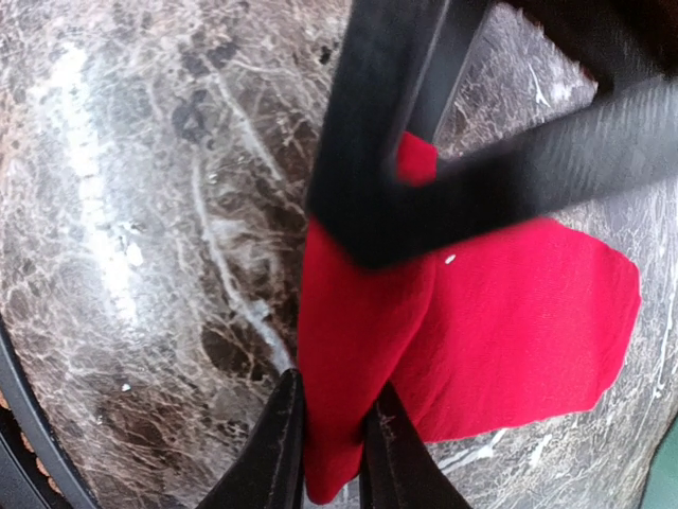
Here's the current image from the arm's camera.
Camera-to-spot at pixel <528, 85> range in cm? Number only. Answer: 10.6
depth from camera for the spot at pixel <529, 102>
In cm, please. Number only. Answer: 10.7
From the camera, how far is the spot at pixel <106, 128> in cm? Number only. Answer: 6.9
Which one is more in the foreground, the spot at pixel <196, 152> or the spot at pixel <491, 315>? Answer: spot at pixel <196, 152>
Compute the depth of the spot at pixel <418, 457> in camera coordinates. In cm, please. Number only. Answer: 4.8
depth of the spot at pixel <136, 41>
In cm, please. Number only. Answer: 6.8
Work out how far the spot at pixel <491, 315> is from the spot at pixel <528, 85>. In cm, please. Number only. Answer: 8.2
